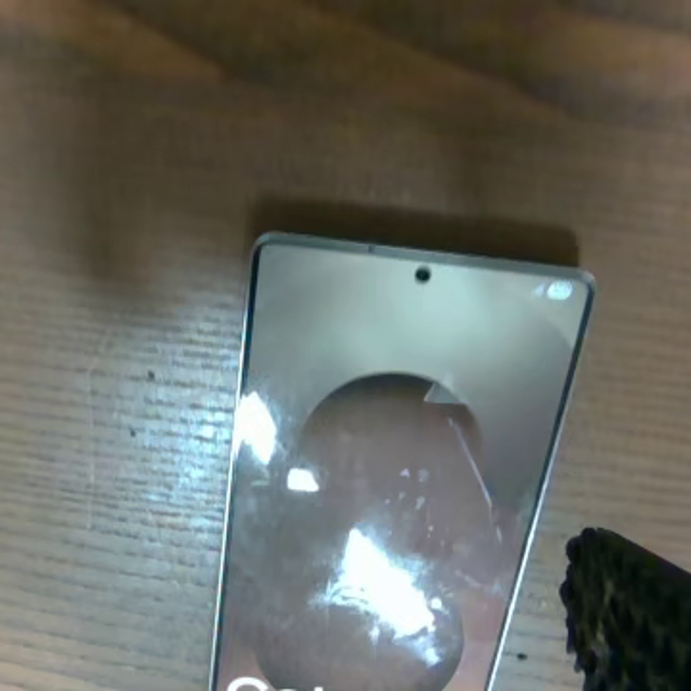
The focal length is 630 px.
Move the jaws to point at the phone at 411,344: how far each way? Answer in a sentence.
Shift it 3.3 centimetres to the right and 0.9 centimetres up.
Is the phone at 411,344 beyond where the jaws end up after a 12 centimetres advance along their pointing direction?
No
